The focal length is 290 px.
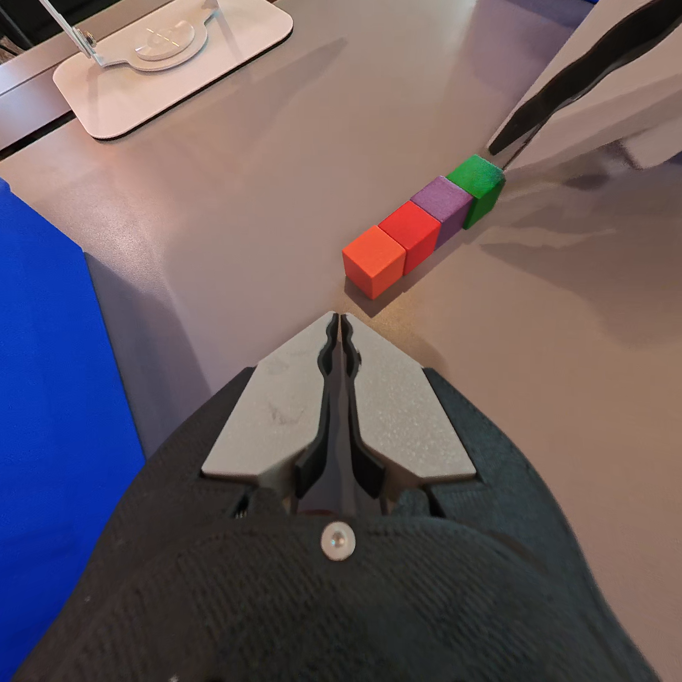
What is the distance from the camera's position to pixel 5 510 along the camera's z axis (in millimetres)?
83

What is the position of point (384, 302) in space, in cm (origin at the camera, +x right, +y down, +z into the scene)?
(2.6, -2.3, 17.2)

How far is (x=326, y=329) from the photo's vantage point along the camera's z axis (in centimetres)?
11.7

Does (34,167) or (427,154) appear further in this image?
(34,167)

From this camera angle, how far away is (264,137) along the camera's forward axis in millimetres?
236

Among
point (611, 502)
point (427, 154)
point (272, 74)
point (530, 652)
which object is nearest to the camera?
point (530, 652)

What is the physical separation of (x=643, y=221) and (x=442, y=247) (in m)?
0.116

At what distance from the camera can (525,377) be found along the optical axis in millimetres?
148

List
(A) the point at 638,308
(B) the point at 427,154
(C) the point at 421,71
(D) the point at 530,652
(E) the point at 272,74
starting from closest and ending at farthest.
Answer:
(D) the point at 530,652, (A) the point at 638,308, (B) the point at 427,154, (C) the point at 421,71, (E) the point at 272,74

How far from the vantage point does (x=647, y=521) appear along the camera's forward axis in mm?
122

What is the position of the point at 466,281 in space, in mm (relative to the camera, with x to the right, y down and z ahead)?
(75, -36, 170)

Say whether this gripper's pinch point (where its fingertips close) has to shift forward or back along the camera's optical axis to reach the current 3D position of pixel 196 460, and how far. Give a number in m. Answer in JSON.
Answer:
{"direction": "back", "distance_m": 0.086}

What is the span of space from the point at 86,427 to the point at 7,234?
4.31 inches

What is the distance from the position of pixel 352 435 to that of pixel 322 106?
276mm

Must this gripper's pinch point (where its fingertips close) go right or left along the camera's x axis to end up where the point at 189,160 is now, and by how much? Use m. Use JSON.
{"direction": "left", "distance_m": 0.125}

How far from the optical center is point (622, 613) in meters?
0.113

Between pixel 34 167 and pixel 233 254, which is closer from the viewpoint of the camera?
pixel 233 254

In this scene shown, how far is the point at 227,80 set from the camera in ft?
0.883

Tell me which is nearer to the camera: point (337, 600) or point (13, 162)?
point (337, 600)

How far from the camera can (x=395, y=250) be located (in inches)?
6.05

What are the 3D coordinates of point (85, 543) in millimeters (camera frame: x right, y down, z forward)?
(-89, 71, 100)

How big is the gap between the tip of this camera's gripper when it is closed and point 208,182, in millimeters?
169

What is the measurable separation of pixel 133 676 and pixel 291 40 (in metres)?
0.413

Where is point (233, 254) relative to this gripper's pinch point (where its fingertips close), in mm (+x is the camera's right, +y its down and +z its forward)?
(-74, -45, 46)

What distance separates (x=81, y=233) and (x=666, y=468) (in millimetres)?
386

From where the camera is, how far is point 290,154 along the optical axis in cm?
22.5

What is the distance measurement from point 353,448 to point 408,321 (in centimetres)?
10.4
